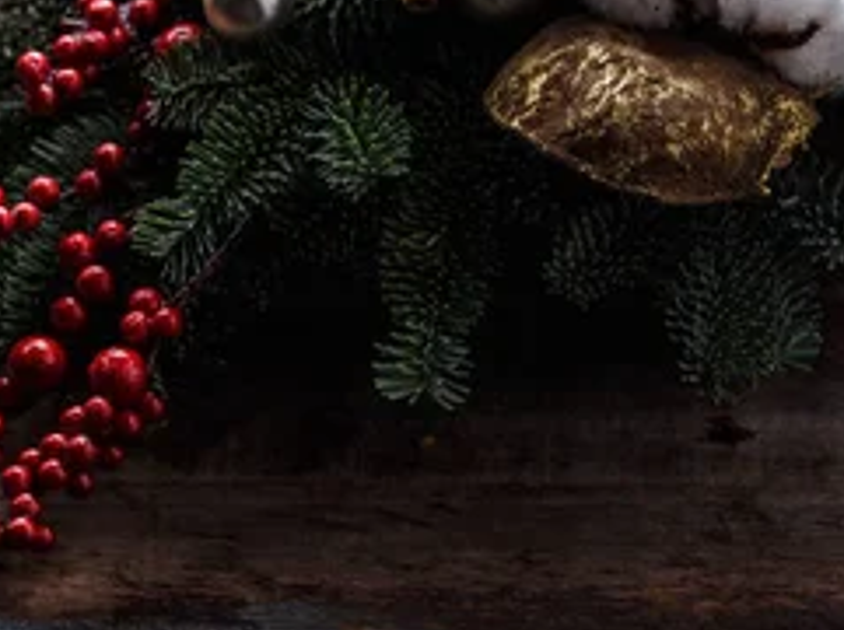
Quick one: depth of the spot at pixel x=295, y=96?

118.0 cm

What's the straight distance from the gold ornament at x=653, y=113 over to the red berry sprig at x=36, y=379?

19.2 cm

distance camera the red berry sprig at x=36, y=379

115.6 cm

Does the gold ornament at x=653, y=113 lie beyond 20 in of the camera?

Yes

